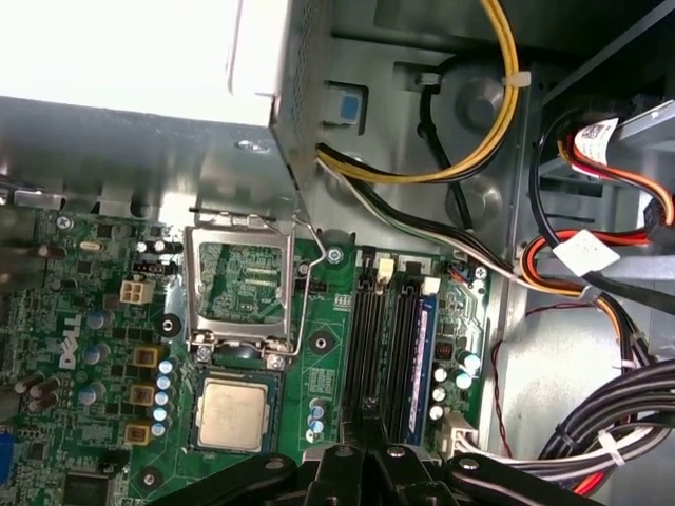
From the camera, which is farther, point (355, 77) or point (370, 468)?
point (355, 77)

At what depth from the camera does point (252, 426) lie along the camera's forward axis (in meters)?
0.200

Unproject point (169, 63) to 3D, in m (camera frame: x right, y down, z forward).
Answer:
(-0.026, -0.030, 0.065)

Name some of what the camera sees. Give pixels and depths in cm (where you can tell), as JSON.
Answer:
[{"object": "cpu", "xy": [234, 414], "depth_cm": 19.9}, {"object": "motherboard", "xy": [326, 348], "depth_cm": 20.6}, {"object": "cables", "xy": [496, 127]}]

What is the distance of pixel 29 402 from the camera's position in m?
0.203

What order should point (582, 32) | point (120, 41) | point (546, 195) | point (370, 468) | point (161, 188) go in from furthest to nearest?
point (546, 195) → point (582, 32) → point (161, 188) → point (370, 468) → point (120, 41)

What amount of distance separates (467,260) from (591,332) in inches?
3.40

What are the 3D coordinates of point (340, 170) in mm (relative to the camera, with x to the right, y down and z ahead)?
(1, -40, 191)

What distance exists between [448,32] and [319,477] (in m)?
0.204

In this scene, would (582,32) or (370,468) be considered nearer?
(370,468)

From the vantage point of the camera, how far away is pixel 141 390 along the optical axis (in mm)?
197

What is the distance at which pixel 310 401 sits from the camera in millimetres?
207

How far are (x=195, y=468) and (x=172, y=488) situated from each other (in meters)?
0.015

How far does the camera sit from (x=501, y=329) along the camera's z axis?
216mm

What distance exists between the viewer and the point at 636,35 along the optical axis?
14.9cm

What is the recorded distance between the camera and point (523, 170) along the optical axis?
21.6 cm

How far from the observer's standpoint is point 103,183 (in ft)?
0.508

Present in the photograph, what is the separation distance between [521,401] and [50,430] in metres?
0.241
